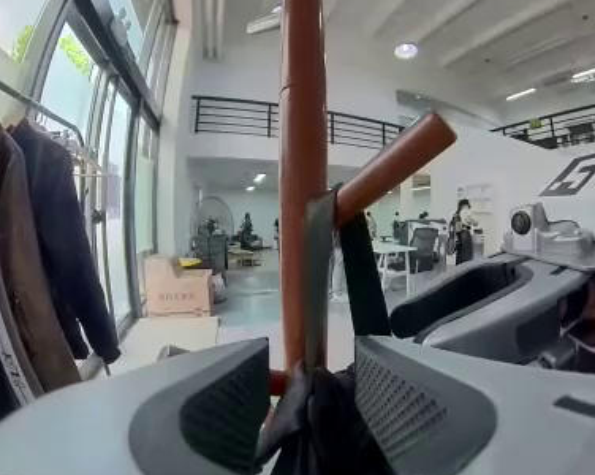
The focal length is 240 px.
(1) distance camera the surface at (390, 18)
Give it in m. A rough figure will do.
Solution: 4.03
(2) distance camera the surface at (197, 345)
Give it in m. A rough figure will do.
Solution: 1.97
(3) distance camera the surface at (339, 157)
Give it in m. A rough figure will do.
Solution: 5.04
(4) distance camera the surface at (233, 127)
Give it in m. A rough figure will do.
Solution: 4.49
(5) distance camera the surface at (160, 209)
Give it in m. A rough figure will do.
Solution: 3.29
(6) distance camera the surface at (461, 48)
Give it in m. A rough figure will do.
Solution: 4.35
